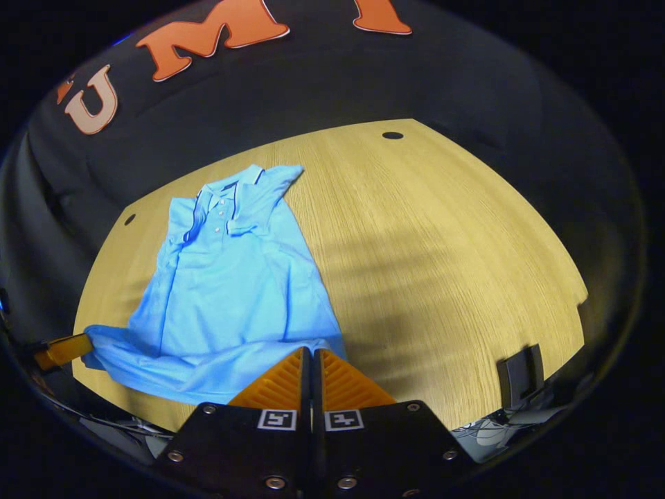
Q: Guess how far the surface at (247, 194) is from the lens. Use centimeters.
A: Looks like 38.3 cm.
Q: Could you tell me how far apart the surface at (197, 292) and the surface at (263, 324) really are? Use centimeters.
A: Roughly 12.2 cm.
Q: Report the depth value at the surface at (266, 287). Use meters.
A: It's 0.253 m away.
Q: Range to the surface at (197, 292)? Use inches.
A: Its depth is about 10.4 in.
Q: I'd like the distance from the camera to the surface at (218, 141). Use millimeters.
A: Somewhere near 504 mm.
